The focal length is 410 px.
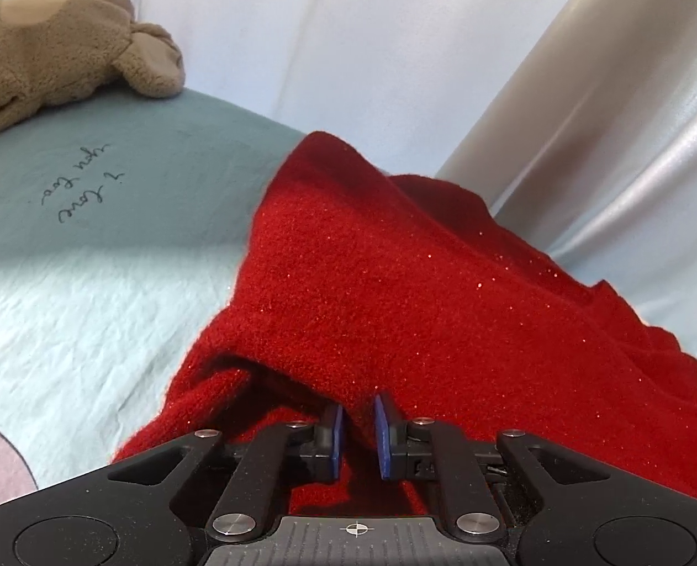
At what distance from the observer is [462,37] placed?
29.7 cm

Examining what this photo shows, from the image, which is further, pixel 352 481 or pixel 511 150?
pixel 511 150

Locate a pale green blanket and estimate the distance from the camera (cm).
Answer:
[78,294], 18.4 cm

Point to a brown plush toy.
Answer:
[22,54]

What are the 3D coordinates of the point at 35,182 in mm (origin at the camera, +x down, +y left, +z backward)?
(-72, 215, -219)

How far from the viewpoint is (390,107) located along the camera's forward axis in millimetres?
359

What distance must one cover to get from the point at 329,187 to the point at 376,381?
0.13 m

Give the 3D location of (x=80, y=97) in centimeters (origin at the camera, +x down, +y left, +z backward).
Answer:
(-16.5, 23.3, -28.1)

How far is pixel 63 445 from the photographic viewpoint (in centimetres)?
13.4

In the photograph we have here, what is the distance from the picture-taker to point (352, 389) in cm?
16.0

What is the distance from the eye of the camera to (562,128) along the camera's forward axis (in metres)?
0.32

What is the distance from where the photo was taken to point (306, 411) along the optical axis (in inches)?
6.82

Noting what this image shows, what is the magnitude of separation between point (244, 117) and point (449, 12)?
0.666ft

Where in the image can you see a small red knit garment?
(409, 294)

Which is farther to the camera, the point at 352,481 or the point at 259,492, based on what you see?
the point at 352,481

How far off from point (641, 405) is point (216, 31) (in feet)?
1.65

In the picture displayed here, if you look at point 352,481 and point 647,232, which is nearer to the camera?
point 352,481

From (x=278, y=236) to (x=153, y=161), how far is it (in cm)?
14.2

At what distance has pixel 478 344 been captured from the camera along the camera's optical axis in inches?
8.34

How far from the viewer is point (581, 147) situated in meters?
0.33
